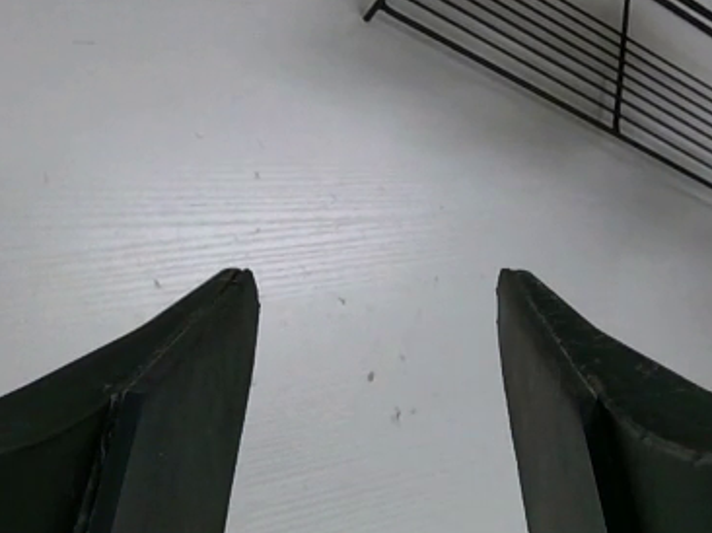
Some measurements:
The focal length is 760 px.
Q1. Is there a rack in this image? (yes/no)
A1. Yes.

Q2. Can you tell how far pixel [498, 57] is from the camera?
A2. Estimated at 56.9 centimetres.

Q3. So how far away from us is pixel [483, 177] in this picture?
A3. Depth: 52.8 centimetres.

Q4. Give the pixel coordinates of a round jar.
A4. I can't find the round jar in this picture.

